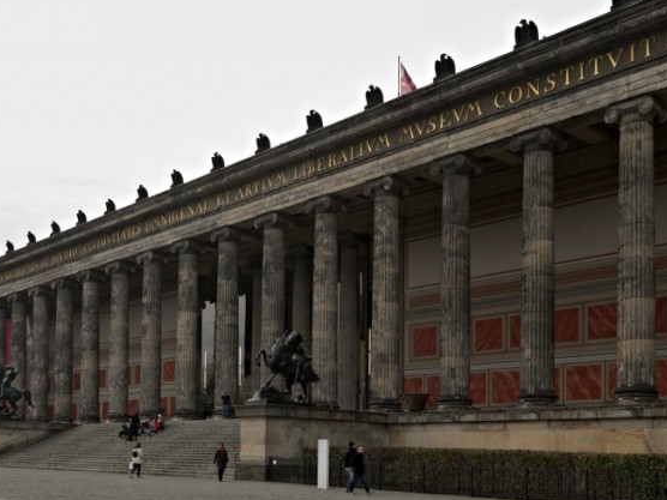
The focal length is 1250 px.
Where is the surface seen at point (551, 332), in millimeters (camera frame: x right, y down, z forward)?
(6696, 2538, 38865)

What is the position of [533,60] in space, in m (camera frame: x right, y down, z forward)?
(6.25, -5.93, 39.09)

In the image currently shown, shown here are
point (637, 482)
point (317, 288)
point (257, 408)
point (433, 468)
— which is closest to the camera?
point (637, 482)

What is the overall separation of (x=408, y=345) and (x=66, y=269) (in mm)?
25530

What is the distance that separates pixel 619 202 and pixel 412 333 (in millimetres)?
17482

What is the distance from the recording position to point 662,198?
1677 inches

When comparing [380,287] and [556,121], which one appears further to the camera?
[380,287]

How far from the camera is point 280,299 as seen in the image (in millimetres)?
52681

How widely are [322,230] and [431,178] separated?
624 centimetres

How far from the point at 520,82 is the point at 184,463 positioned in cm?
1847

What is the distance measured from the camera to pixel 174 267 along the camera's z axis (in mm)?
69895

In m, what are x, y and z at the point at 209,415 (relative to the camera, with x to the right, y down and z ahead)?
(-6.67, 8.87, 67.61)

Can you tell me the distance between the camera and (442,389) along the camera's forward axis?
138ft

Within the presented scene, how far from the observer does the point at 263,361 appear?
168 ft

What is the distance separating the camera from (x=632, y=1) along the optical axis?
35950mm

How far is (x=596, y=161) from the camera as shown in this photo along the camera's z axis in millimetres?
44755

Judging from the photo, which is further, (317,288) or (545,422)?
(317,288)

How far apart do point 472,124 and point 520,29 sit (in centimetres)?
366

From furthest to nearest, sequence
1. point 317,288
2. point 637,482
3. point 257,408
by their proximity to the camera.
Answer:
point 317,288
point 257,408
point 637,482

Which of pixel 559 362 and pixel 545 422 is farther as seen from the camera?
pixel 559 362

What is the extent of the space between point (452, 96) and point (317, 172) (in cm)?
928

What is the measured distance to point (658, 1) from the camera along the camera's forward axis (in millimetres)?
35030

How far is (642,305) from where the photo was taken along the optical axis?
35.7 metres
